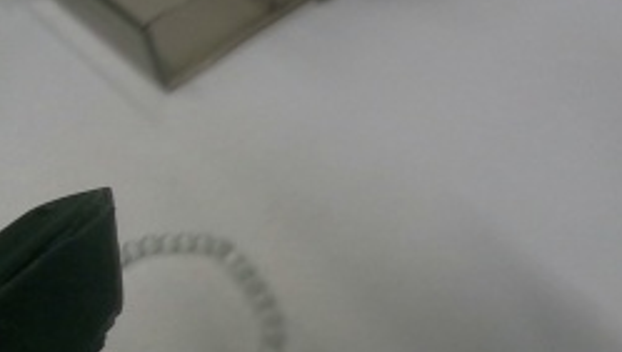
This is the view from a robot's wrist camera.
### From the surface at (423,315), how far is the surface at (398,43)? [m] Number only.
0.126

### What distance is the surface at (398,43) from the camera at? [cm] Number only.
23.9

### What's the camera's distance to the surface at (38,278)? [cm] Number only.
6.7

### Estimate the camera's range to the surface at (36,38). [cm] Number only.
23.8

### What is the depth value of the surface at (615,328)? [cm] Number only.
16.1

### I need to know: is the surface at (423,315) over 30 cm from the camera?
no

